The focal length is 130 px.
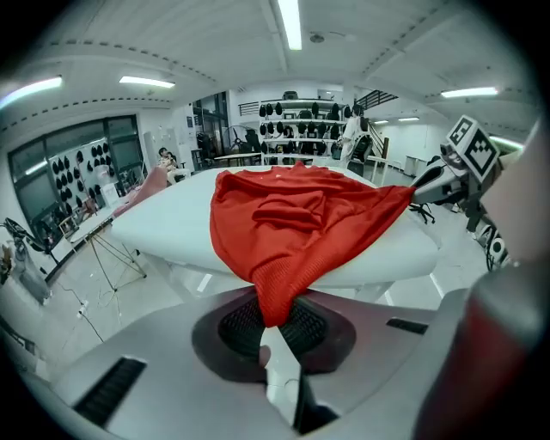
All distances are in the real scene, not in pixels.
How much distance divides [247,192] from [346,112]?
10.493ft

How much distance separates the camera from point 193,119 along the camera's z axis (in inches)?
153.18

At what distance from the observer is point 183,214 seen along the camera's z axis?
251 mm

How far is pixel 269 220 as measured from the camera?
185mm

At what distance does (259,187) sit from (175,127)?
5.335m

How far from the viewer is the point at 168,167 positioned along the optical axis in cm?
268.5

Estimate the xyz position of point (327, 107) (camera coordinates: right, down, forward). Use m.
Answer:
(1.231, -2.481, 2.171)

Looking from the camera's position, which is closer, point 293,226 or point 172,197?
point 293,226

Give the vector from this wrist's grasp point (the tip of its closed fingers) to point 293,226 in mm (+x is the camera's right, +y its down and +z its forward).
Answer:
(22, -45, 68)

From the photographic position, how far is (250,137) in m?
3.398

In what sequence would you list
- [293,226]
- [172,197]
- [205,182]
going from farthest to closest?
1. [205,182]
2. [172,197]
3. [293,226]

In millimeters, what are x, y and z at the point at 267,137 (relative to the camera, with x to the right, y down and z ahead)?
(-96, -1919, 2698)

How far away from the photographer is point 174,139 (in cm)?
303.0

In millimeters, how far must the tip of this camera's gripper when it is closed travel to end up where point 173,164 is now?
4047

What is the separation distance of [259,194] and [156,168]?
4.897ft

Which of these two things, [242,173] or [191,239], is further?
[242,173]

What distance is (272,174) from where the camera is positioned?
421mm

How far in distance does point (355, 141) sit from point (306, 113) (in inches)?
61.04

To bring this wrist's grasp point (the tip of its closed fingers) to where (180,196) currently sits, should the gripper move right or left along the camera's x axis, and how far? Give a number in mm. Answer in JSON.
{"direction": "left", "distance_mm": 293}

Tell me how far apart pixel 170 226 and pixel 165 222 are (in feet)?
0.106

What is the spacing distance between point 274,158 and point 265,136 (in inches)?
22.33

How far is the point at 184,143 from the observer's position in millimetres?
3703

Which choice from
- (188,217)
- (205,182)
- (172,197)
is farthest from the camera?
(205,182)

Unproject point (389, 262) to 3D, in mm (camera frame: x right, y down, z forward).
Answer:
(172, 62, 145)

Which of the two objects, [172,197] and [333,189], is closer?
[333,189]

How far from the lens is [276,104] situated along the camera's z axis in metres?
2.214
